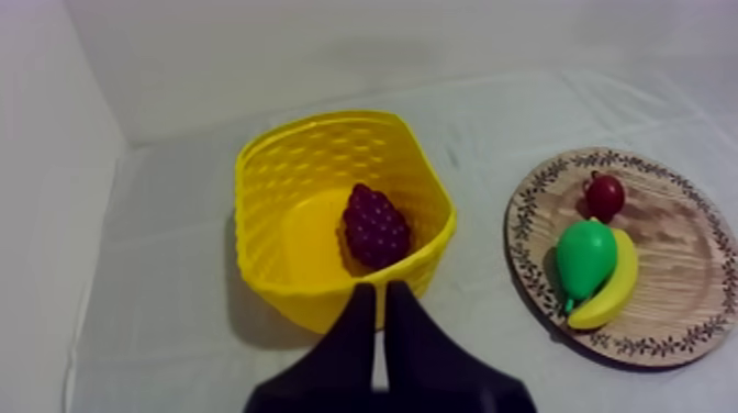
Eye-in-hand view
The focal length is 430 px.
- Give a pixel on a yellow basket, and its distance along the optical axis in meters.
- column 259, row 176, 0.474 m
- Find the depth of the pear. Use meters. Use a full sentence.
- Relative to the camera, the pear sits at a depth of 0.375 m.
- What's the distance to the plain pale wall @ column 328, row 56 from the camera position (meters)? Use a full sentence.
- The plain pale wall @ column 328, row 56 appears at a camera distance of 0.649 m.
